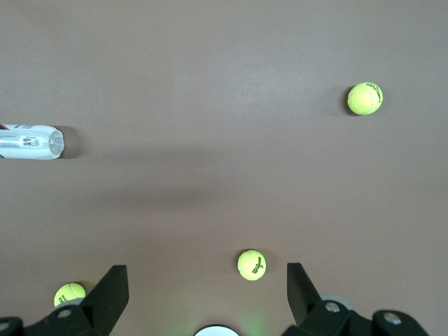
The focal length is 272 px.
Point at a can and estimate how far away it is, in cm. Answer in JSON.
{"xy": [32, 143], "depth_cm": 53.9}
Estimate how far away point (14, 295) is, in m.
0.70
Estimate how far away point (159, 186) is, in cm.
64.4
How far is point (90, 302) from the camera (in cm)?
11.5
